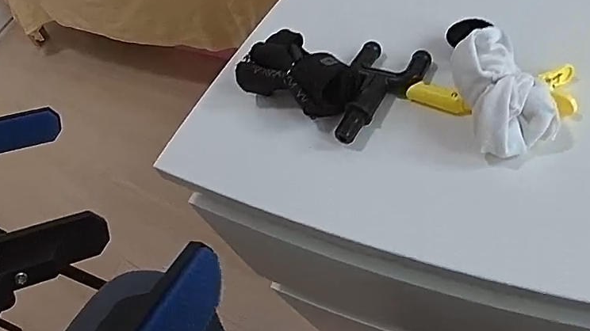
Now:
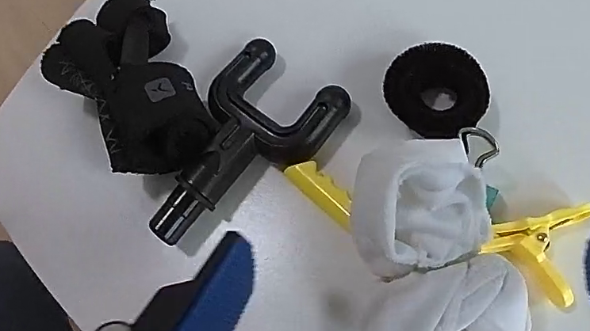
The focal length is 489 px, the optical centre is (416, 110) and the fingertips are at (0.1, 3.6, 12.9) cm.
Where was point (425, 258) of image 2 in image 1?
[495, 73]
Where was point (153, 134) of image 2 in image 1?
[331, 81]
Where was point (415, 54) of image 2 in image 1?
[458, 24]
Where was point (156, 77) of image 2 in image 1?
[323, 57]
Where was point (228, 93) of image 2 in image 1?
[363, 66]
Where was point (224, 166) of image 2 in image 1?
[373, 95]
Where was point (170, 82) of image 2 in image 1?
[331, 58]
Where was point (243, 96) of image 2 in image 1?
[371, 66]
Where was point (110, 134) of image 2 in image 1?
[299, 93]
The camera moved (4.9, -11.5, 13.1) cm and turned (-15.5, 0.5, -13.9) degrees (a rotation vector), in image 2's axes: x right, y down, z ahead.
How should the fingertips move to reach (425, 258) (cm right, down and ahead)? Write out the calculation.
Match in image 1: (495, 73)
Lens distortion: small
Without the rotation = (495, 73) rotated by (15.5, -0.5, 13.9) degrees = (518, -43)
Parallax in y = -43 - 258 = -301 px
Pixels from centre = -43 - 110 = -153 px
Depth = (focal length · move down - pixels from centre · move ahead) / parallax = (489 · (-11.5) - (-153) · 13.1) / (-301) = (-5623.5 - (-2004.3)) / (-301) = -3619.2 / (-301) = 12.0 cm
Right of the camera = (x - centre x) · depth / focal length = (425 - 416) · 12.0 / 489 = 0.2 cm
Down from the camera = (y - centre y) · depth / focal length = (258 - 110) · 12.0 / 489 = 3.6 cm
Offset = (right, down, depth) - fingertips = (0.2, 3.6, 12.0) - (0.1, 3.6, 12.9) = (0.1, 0.0, -0.9) cm
Is that point where the fingertips would close? yes
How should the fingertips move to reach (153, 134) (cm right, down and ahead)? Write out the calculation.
Match in image 1: (331, 81)
Lens distortion: noticeable, but triangulation still works here
Without the rotation = (331, 81) rotated by (15.5, -0.5, 13.9) degrees = (348, -78)
Parallax in y = -78 - 134 = -212 px
Pixels from centre = -78 - 110 = -188 px
Depth = (focal length · move down - pixels from centre · move ahead) / parallax = (489 · (-11.5) - (-188) · 13.1) / (-212) = (-5623.5 - (-2462.8)) / (-212) = -3160.7 / (-212) = 14.9 cm
Right of the camera ≈ -8.9 cm
Down from the camera ≈ 0.8 cm
Offset = (right, down, depth) - fingertips = (-8.9, 0.8, 14.9) - (0.1, 3.6, 12.9) = (-9.0, -2.8, 2.0) cm
Is that point where the fingertips would close? no
